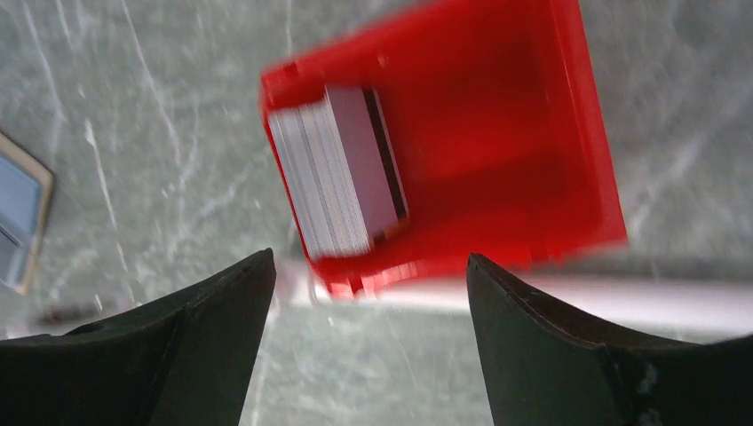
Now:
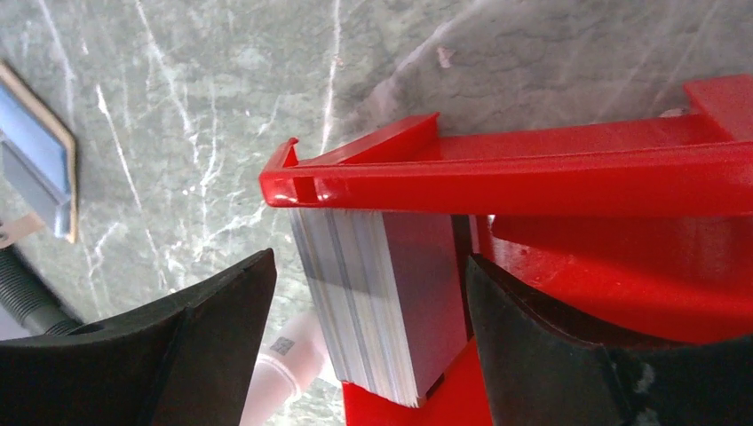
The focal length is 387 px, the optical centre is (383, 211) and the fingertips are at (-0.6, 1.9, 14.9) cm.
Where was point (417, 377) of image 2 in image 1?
[365, 216]
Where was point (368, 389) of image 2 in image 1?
[334, 251]
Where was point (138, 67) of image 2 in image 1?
[132, 95]
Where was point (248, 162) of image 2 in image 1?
[223, 148]
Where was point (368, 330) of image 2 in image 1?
[328, 191]
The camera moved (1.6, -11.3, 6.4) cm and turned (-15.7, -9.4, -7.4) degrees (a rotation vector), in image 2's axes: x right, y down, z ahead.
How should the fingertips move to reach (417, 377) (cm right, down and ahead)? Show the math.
In image 1: (365, 216)
Lens distortion: small
Without the rotation = (365, 216) rotated by (15.7, 9.4, 7.4) degrees = (436, 109)
Shift in y = 109 − 377 = -268 px
Pixels from centre = 109 − 211 = -102 px
Depth = (focal length × move down − pixels from centre × move ahead) / shift = (387 × (-11.3) − (-102) × 6.4) / (-268) = (-4373.1 − (-652.8)) / (-268) = -3720.3 / (-268) = 13.9 cm
Right of the camera = (x − centre x) × depth / focal length = (417 − 383) × 13.9 / 387 = 1.2 cm
Down from the camera = (y − centre y) × depth / focal length = (377 − 211) × 13.9 / 387 = 6.0 cm
From the fingertips = (right, down, depth) − fingertips = (1.2, 6.0, 13.9) − (-0.6, 1.9, 14.9) = (1.8, 4.1, -1.0) cm
If I closed now, would that point be between the fingertips? no
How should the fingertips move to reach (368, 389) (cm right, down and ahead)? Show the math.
In image 1: (334, 251)
Lens distortion: small
Without the rotation = (334, 251) rotated by (15.7, 9.4, 7.4) degrees = (400, 142)
Shift in y = 142 − 389 = -247 px
Pixels from centre = 142 − 211 = -69 px
Depth = (focal length × move down − pixels from centre × move ahead) / shift = (387 × (-11.3) − (-69) × 6.4) / (-247) = (-4373.1 − (-441.6)) / (-247) = -3931.5 / (-247) = 15.9 cm
Right of the camera = (x − centre x) × depth / focal length = (368 − 383) × 15.9 / 387 = -0.6 cm
Down from the camera = (y − centre y) × depth / focal length = (389 − 211) × 15.9 / 387 = 7.3 cm
From the fingertips = (right, down, depth) − fingertips = (-0.6, 7.3, 15.9) − (-0.6, 1.9, 14.9) = (0.0, 5.4, 1.0) cm
If I closed now, would that point be between the fingertips? no
